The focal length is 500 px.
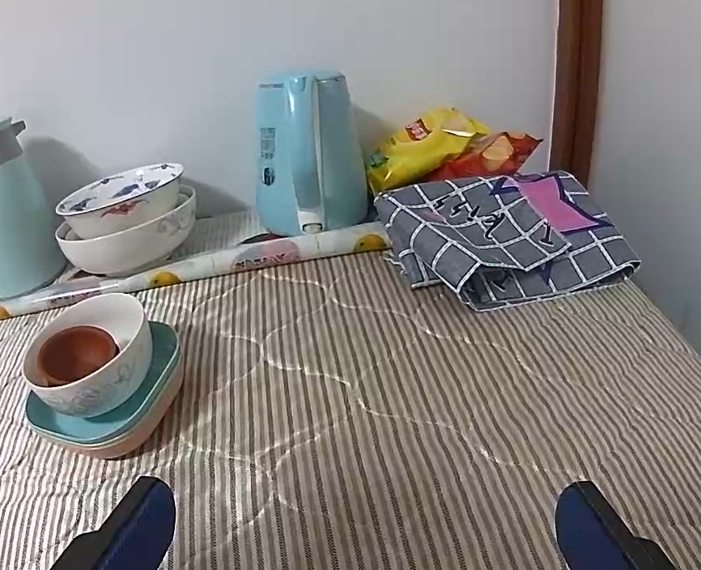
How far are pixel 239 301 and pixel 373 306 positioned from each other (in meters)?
0.145

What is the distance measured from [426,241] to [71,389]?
13.99 inches

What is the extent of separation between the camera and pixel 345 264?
0.582 metres

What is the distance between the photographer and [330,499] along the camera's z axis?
31.9 cm

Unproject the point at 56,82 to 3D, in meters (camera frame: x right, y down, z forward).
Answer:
(-0.423, -0.306, 0.591)

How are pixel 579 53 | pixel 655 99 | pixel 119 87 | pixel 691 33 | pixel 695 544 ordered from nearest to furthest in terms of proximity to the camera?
pixel 695 544, pixel 691 33, pixel 655 99, pixel 119 87, pixel 579 53

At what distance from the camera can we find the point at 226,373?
437 millimetres

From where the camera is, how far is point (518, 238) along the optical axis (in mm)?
540

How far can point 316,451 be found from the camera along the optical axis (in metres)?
0.359

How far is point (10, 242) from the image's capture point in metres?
0.553

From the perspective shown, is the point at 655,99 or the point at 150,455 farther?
the point at 655,99

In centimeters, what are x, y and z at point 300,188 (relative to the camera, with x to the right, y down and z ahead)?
(-5.5, -10.8, 54.7)

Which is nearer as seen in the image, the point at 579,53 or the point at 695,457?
the point at 695,457

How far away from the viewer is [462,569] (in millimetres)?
268

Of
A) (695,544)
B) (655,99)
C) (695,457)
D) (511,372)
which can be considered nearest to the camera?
(695,544)

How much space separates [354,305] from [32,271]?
0.448 metres

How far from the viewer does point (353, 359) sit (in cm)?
44.2

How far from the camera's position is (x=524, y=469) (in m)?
0.329

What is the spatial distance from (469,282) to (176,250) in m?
0.388

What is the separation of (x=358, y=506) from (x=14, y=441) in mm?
330

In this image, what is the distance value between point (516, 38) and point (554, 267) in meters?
0.407

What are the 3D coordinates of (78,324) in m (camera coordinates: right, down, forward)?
(-0.251, 0.030, 0.411)

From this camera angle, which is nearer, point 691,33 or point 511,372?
point 511,372
